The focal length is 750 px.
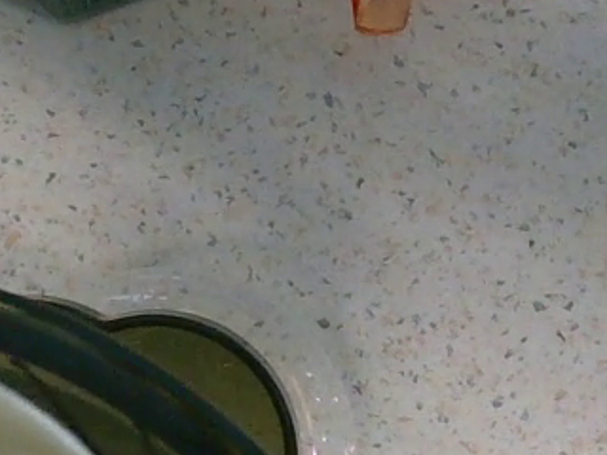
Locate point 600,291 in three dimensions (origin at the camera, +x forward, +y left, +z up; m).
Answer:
(0.247, -0.098, -0.021)

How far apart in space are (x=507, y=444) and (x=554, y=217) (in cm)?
7.7

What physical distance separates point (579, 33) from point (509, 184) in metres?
0.056

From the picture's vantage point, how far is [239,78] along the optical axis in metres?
0.252

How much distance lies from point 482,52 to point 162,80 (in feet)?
0.353

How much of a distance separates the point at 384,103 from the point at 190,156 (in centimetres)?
6.7

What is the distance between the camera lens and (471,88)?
0.252 metres

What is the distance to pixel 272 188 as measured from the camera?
9.81 inches

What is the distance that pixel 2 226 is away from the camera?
0.815 ft

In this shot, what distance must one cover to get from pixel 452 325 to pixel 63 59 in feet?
0.520

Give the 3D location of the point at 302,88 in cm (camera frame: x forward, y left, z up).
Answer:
(25.2, 0.1, 4.6)

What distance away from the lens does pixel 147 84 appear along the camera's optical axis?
252mm

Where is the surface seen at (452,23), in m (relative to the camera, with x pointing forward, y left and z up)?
(0.253, -0.049, 0.068)

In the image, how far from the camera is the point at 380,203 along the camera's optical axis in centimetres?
24.9

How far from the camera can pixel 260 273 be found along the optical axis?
0.811 feet

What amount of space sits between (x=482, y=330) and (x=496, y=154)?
5.9cm

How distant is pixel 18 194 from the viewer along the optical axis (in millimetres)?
249

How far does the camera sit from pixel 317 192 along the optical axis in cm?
24.9
